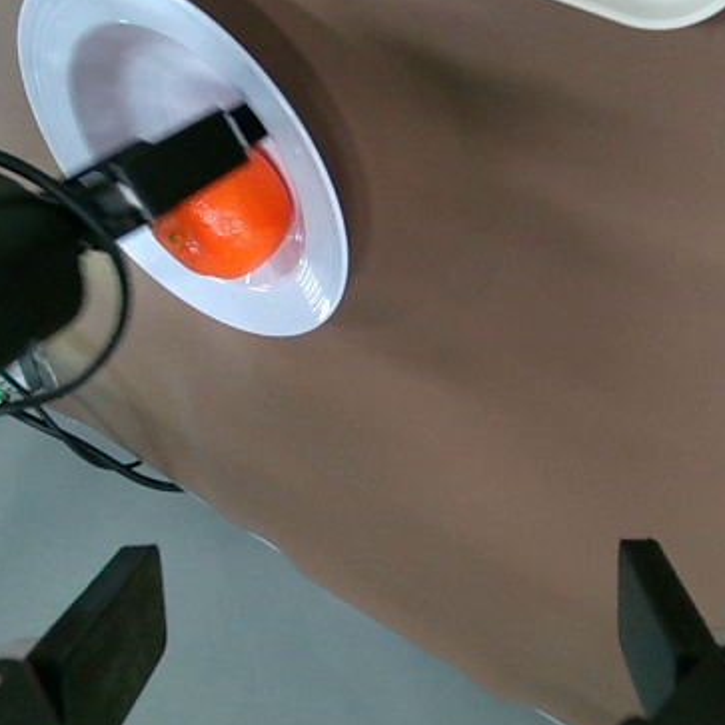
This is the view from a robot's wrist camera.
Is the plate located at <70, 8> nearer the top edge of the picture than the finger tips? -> Yep
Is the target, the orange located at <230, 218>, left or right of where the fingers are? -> Left
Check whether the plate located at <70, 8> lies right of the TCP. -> Nope
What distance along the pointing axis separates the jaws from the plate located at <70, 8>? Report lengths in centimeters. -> 22.6cm
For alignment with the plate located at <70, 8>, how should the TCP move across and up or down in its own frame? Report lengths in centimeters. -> Left: 16.6cm, up: 16.0cm
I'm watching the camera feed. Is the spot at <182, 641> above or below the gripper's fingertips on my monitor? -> Below
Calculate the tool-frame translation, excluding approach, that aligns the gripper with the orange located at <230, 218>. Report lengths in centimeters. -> Left: 9.2cm, up: 6.0cm
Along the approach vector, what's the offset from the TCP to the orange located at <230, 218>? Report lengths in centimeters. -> 22.4cm
